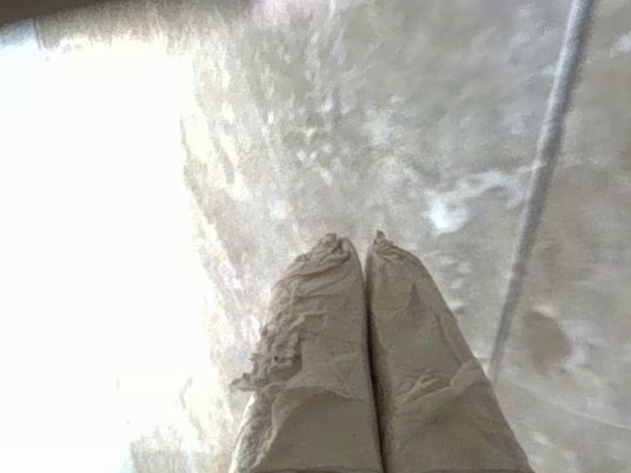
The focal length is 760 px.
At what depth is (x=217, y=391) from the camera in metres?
0.540

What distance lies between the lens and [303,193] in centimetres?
33.8

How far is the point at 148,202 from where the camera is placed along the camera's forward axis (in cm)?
49.8

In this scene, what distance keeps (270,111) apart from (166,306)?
26.2cm

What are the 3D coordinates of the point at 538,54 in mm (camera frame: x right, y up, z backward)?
(59, 48, -211)

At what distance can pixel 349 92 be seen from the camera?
11.23 inches

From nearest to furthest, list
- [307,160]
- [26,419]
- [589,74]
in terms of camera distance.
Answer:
[589,74] < [307,160] < [26,419]

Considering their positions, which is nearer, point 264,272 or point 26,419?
point 264,272

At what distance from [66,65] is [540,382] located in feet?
1.341

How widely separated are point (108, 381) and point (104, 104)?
1.142ft

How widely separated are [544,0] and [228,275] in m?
0.273

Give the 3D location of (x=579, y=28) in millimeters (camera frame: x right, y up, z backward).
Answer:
(66, 52, -198)

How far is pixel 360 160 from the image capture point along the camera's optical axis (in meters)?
0.294

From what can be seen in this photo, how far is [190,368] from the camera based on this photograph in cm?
56.7

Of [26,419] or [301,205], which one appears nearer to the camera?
[301,205]

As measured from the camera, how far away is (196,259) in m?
0.472

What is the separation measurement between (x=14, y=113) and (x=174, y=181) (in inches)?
6.25

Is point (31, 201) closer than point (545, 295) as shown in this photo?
No

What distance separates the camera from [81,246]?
62.6 cm

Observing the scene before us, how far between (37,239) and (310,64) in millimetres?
367

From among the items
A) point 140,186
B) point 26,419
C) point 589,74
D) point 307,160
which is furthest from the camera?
point 26,419

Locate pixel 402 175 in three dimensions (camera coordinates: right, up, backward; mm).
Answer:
(30, 21, -277)

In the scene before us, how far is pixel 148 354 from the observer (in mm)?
647
